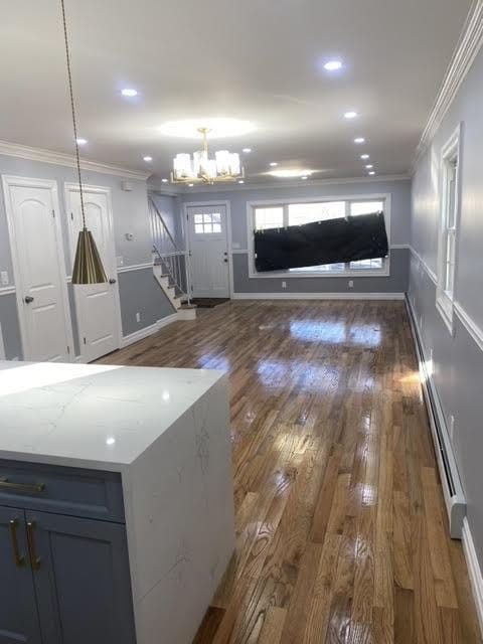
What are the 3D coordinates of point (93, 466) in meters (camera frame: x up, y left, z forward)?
(-0.41, 0.43, 1.36)

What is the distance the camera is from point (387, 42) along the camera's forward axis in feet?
7.93

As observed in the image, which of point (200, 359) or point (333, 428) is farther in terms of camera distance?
point (200, 359)

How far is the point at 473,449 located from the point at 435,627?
2.41 feet

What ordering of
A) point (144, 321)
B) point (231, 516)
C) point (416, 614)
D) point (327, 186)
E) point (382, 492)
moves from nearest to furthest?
point (416, 614)
point (231, 516)
point (382, 492)
point (144, 321)
point (327, 186)

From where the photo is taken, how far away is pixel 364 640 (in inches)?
69.0

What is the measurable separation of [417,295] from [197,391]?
5.36 meters

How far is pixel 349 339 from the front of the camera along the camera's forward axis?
6.38 m

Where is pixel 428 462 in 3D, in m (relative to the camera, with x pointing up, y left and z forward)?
(-0.90, -1.20, 3.04)

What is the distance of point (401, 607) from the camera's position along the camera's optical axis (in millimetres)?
1902

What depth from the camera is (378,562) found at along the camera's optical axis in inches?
84.9

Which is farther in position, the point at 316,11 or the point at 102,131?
the point at 102,131

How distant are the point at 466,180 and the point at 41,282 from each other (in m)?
4.24

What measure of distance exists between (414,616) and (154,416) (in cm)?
130

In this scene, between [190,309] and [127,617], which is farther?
[190,309]

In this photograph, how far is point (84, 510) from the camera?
1421 millimetres

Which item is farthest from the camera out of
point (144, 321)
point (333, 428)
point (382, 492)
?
point (144, 321)

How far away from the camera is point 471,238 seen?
2.34 m

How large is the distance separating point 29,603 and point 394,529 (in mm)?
1692

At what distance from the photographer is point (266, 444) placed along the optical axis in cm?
338

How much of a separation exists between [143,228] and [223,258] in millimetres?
3211

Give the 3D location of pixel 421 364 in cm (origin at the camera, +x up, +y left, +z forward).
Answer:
(-44, -185, 486)

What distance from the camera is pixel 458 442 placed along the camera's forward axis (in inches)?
101
